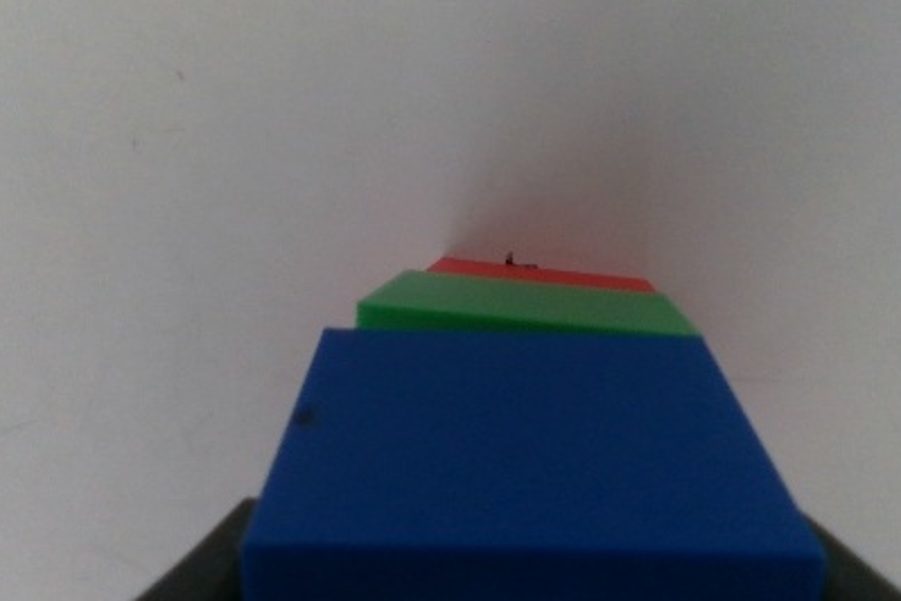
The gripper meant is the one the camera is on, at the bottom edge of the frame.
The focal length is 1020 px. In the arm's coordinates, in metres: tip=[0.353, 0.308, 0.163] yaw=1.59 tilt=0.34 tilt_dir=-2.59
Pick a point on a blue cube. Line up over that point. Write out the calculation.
Blue cube: pixel (522, 462)
Where the gripper would land: (513, 575)
Offset right in the picture ≈ 0.000 m
Offset up in the picture ≈ 0.014 m
Picture right, in the arm's axes = (cos(yaw), sin(yaw)) = (cos(1.59), sin(1.59)) = (-0.019, 1.000)
Picture up, in the arm's axes = (-sin(yaw), cos(yaw)) = (-1.000, -0.019)
Move = offset right · picture right + offset up · picture up = 0.000 · (-0.019, 1.000) + 0.014 · (-1.000, -0.019) = (-0.014, 0.000) m
New position = tip + move = (0.353, 0.308) + (-0.014, 0.000) = (0.339, 0.308) m
Length of the move = √((-0.014)² + 0.000²) = 0.014 m
Lined up before the move (within 0.02 m)? 0.014 < 0.02, so yes
